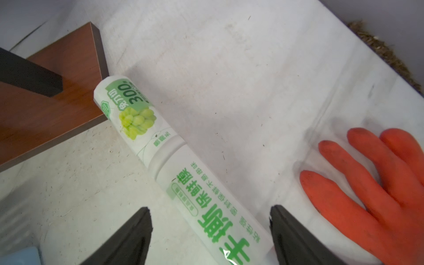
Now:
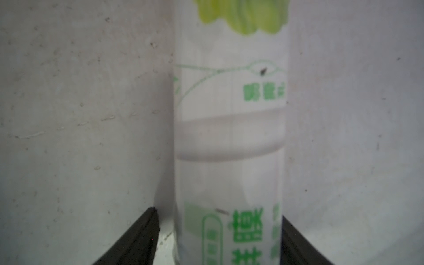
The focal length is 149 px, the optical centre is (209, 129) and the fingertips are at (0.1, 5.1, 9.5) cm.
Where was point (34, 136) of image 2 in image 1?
[68, 212]
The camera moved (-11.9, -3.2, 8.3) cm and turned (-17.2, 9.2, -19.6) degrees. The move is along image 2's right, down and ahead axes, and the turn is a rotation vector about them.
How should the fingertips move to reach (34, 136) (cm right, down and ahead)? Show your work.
In image 1: (68, 212)
Lens distortion: small, but non-square pixels can throw off triangulation
Estimated depth: about 9.3 cm
Right of the camera = (x - centre x) * depth / focal length = (34 - 209) * 9.3 / 149 = -10.9 cm
Down from the camera = (y - centre y) * depth / focal length = (136 - 129) * 9.3 / 149 = 0.4 cm
Offset = (right, down, depth) - fingertips = (-10.9, 0.4, 9.3) - (0.1, 5.1, 9.5) = (-11.0, -4.7, -0.2) cm
Would the fingertips close on that exact spot? no
